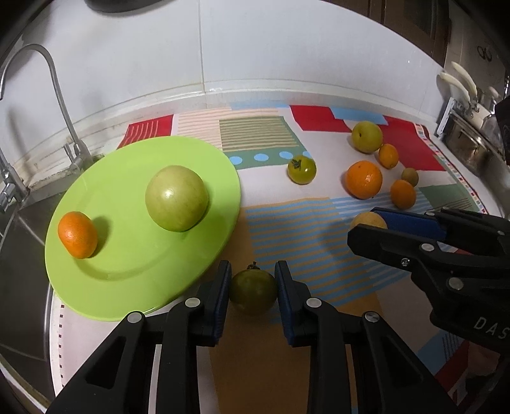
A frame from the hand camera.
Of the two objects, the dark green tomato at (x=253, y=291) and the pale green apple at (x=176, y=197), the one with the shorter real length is the dark green tomato.
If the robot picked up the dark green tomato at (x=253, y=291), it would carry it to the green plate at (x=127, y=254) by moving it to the left in the frame.
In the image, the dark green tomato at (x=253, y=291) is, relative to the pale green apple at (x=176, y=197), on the right.
